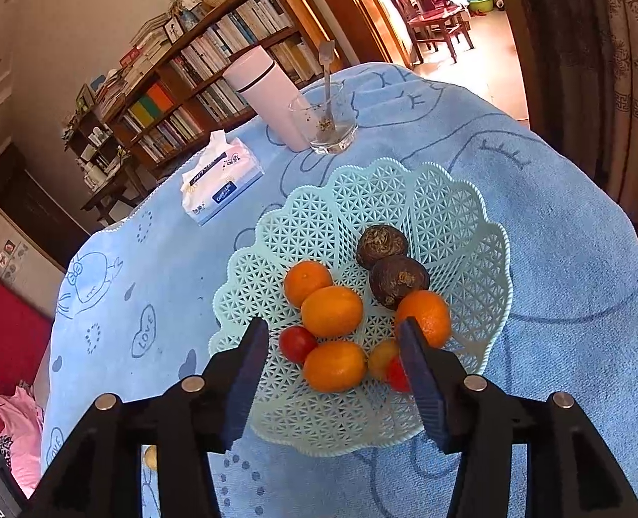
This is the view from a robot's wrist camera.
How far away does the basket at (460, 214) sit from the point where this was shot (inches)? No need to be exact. approx. 8 in
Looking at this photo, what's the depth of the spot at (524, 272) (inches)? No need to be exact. approx. 7 in
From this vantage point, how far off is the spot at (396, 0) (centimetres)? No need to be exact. approx. 190 cm
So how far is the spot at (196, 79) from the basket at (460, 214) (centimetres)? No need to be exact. approx. 166 cm
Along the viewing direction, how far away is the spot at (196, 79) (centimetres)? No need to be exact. approx. 135 cm
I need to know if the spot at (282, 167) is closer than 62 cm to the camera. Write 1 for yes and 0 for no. 1
